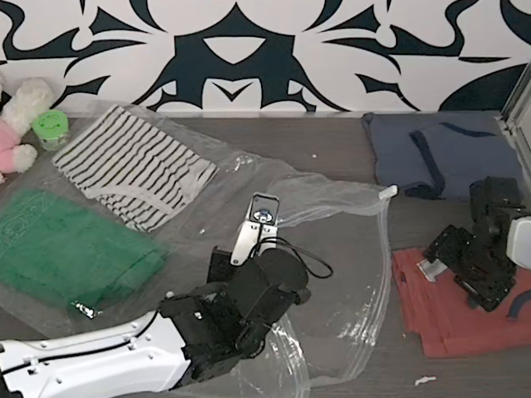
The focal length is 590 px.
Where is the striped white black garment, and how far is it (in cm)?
(148, 176), 111.5 cm
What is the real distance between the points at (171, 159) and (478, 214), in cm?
55.5
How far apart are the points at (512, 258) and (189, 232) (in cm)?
50.5
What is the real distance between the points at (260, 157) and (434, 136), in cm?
34.5
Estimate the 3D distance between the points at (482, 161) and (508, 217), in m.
0.459
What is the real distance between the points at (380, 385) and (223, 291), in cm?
39.9
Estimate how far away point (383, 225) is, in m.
0.889
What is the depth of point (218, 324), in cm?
61.4
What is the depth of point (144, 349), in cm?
54.1
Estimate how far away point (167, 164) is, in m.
1.137
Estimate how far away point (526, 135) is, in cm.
125.2
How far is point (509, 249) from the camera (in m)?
0.706
